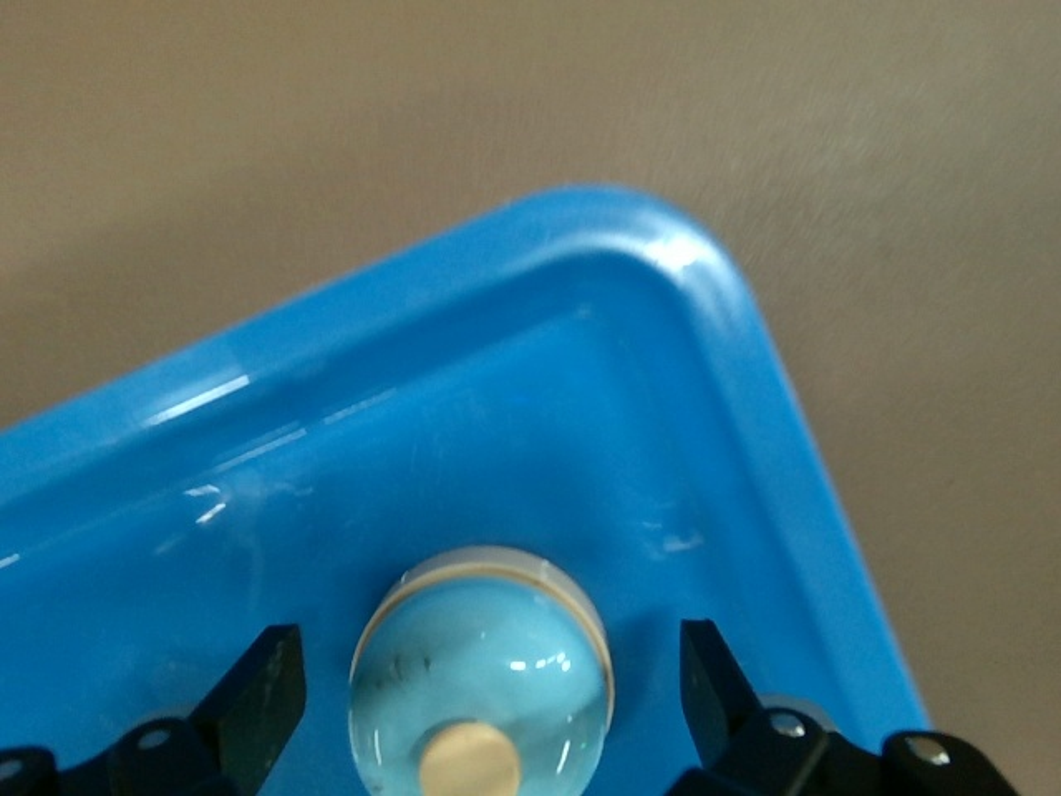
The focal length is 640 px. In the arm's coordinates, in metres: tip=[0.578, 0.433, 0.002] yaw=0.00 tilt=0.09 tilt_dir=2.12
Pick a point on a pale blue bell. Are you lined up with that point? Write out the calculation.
Pale blue bell: at (483, 670)
Going straight down, the gripper lands at: (491, 634)
Offset right in the picture ≈ 0.002 m
Offset up in the picture ≈ 0.006 m, ignoring height (the point only appears below the landing spot because of the viewpoint)
Picture right, in the arm's axes = (cos(yaw), sin(yaw)) = (cos(0.00), sin(0.00)) = (1.000, 0.000)
Picture up, in the arm's axes = (-sin(yaw), cos(yaw)) = (0.000, 1.000)
Move = offset right × picture right + offset up × picture up = 0.002 × (1.000, 0.000) + 0.006 × (0.000, 1.000) = (0.002, 0.006) m
Goal = tip + move = (0.578, 0.433) + (0.002, 0.006) = (0.580, 0.439) m
Length of the move = √(0.002² + 0.006²) = 0.006 m
Lined up (within 0.02 m)? 0.006 < 0.02, so yes
